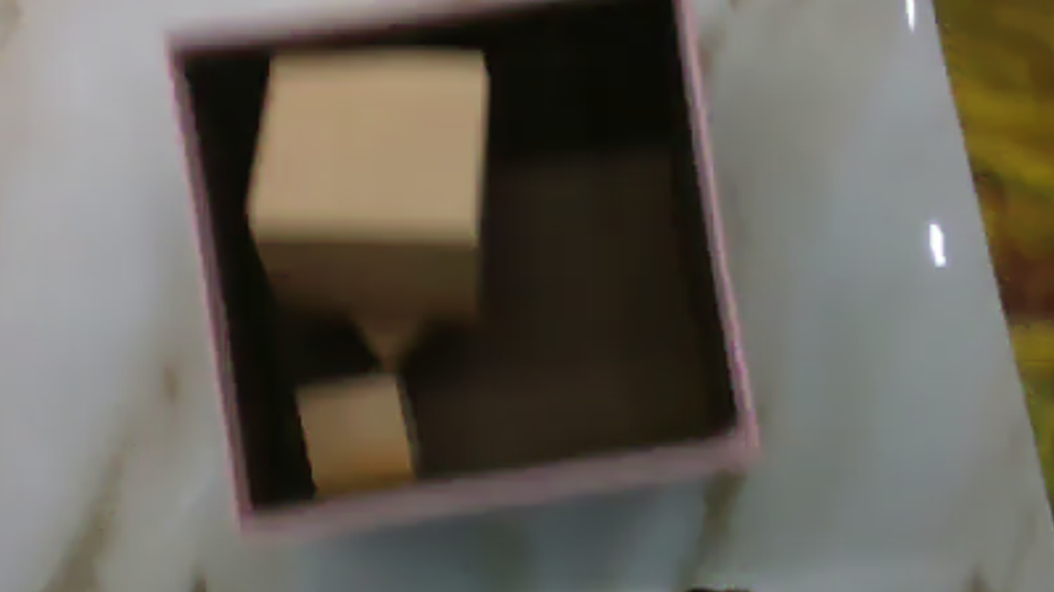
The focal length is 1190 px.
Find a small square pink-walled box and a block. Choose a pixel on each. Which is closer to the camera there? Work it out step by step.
Small square pink-walled box: at (577, 395), depth: about 39.2 cm
Block: at (371, 146), depth: about 32.6 cm
Compare the depths: 32.6 < 39.2
Closer: block
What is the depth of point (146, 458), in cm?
39.0
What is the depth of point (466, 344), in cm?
39.2
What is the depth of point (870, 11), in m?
0.398
